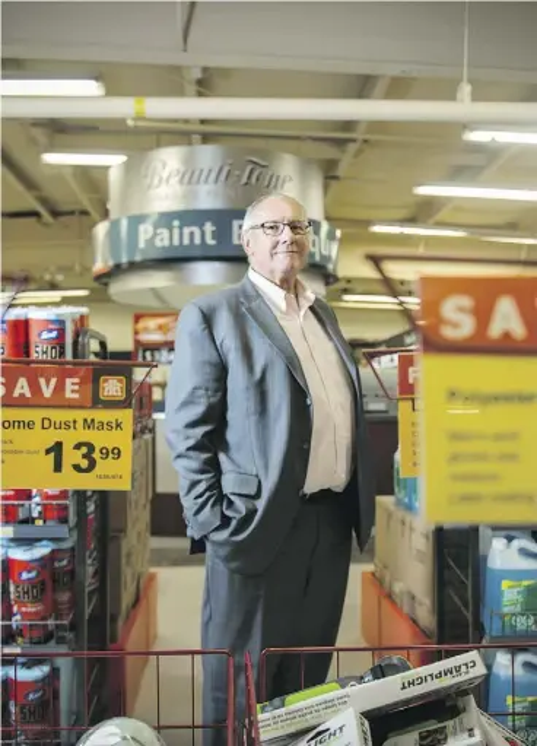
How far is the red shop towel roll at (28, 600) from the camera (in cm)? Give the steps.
Edges: (30, 545), (31, 644)
Real span ≈ 32.7 cm
Span in pixels = √((31 − 30)² + (644 − 545)²) = 99 px
Focal length ≈ 760 px
Depth = focal length × real span ÷ span in pixels = 760 × 32.7 ÷ 99 = 251.0 cm
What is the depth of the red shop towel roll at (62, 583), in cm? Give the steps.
Edges: (65, 540), (65, 625)
Real span ≈ 29.6 cm
Span in pixels = 625 − 540 = 85 px
Depth = focal length × real span ÷ span in pixels = 760 × 29.6 ÷ 85 = 264.7 cm
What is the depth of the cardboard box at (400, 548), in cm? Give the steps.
Edges: (402, 510), (398, 581)
Real span ≈ 32.8 cm
Span in pixels = √((402 − 398)² + (581 − 510)²) = 71 px
Depth = focal length × real span ÷ span in pixels = 760 × 32.8 ÷ 71 = 351.1 cm
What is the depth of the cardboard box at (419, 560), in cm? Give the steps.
Edges: (418, 518), (418, 600)
Real span ≈ 33.9 cm
Span in pixels = 600 − 518 = 82 px
Depth = focal length × real span ÷ span in pixels = 760 × 33.9 ÷ 82 = 314.2 cm
